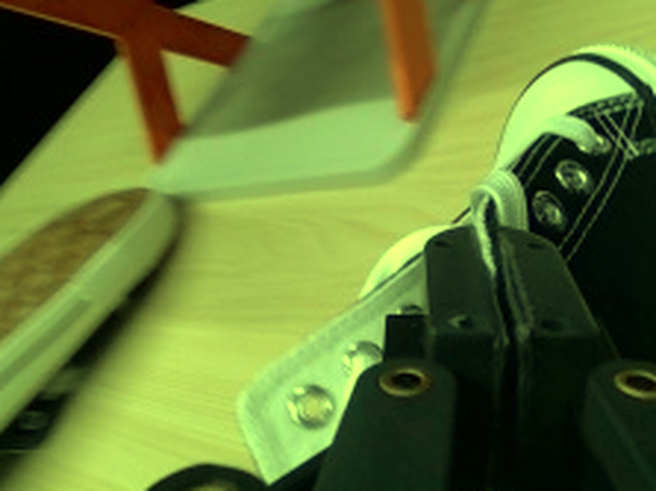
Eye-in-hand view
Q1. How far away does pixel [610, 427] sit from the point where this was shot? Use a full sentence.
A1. The distance from the camera to pixel [610, 427] comes out to 63 mm.

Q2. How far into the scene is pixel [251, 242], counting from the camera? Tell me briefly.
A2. The camera depth at pixel [251, 242] is 372 mm.

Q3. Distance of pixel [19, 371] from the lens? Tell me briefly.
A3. By my estimate, pixel [19, 371] is 344 mm from the camera.

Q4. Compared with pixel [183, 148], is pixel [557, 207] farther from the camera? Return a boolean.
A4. false

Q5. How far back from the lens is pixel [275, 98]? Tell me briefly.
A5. From the lens, pixel [275, 98] is about 448 mm away.

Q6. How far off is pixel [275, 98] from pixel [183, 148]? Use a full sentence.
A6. The segment joining pixel [183, 148] and pixel [275, 98] has a length of 83 mm.

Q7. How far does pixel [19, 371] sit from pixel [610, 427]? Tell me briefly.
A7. Between pixel [610, 427] and pixel [19, 371], the distance is 336 mm.

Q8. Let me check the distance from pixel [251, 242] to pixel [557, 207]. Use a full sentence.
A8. Measured in 3D, the distance from pixel [251, 242] to pixel [557, 207] is 239 mm.

